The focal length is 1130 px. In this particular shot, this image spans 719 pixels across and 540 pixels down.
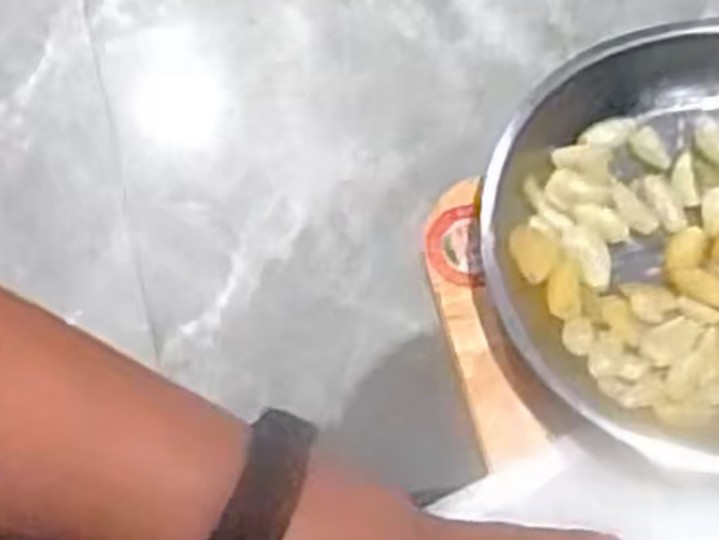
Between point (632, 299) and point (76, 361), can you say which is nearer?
point (76, 361)

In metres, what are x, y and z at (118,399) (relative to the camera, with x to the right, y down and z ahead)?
(-0.072, 0.039, 0.342)

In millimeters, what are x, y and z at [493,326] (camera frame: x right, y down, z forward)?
(63, 26, 524)

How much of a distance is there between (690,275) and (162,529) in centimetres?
29.1

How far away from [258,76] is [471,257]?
719mm

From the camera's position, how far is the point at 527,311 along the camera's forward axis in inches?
20.45

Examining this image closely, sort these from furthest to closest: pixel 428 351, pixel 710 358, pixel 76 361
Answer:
1. pixel 428 351
2. pixel 710 358
3. pixel 76 361

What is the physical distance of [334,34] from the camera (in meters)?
1.227

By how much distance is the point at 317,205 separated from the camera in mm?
1151

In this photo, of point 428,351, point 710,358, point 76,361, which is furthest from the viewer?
point 428,351

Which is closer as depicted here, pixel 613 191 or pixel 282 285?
pixel 613 191

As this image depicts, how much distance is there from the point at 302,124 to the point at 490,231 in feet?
2.206

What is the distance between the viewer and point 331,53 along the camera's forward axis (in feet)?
4.010

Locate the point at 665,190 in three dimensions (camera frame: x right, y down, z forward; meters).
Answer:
(0.149, -0.039, 0.547)

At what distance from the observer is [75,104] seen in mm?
1198

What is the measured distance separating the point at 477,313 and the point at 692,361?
10.0cm

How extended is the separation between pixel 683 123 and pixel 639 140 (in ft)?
0.077

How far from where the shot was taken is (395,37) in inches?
48.00

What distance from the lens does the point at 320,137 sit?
1.185 meters

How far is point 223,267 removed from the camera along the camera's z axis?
1.141 metres

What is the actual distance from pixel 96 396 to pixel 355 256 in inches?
31.25

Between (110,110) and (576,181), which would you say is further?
(110,110)

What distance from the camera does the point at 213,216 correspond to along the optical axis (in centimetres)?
115.3
